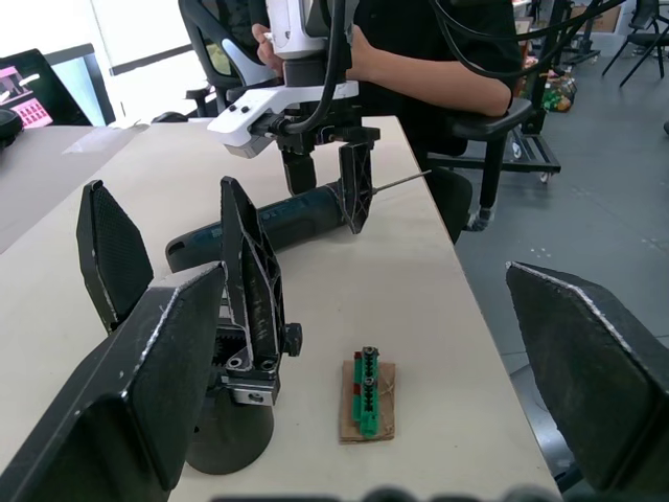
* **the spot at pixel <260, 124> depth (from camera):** 29 centimeters
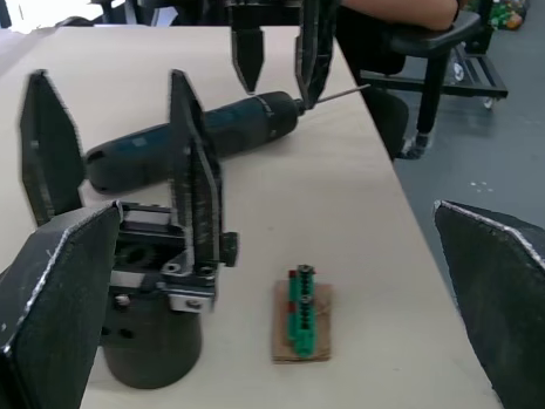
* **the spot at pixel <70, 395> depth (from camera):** 7 centimeters
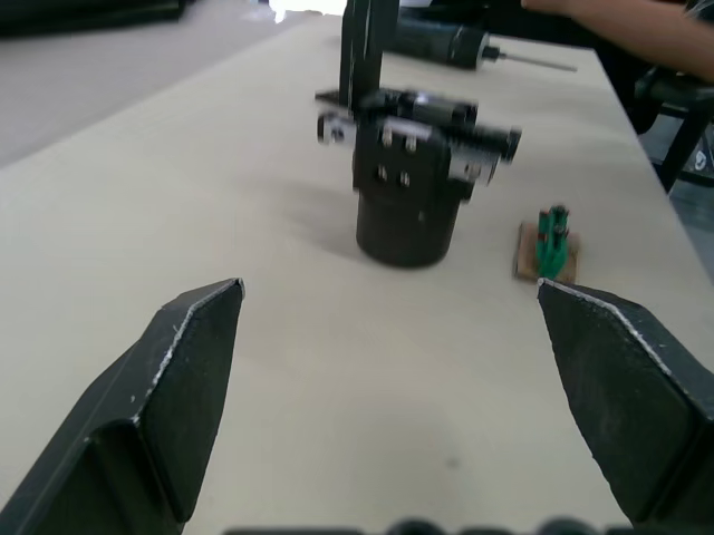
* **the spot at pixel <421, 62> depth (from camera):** 51 centimeters
